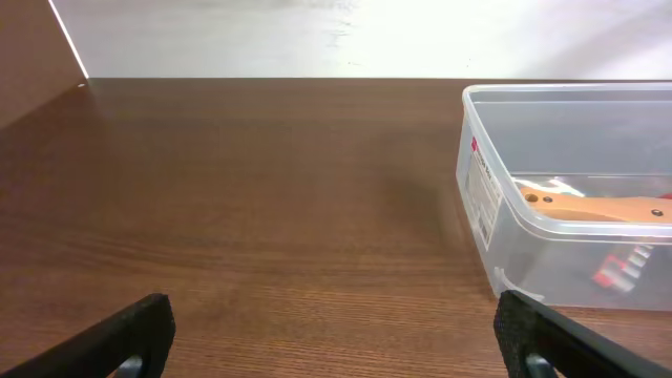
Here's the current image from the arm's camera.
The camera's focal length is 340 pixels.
Where's the container near <572, 140> relative to the claw, left or right?
1. right
2. left
1. right
How far does the hand need to go straight ahead to be even with the container near <572, 140>?
1. 10.2 inches
2. 6.1 inches
3. 17.0 inches
4. 3.6 inches
1. 10.2 inches
